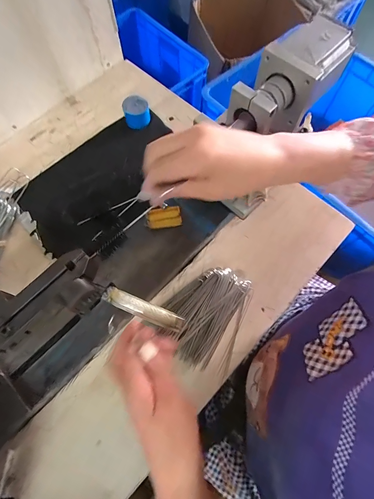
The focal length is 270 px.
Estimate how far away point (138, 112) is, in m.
0.50
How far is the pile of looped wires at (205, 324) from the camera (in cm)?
40.2
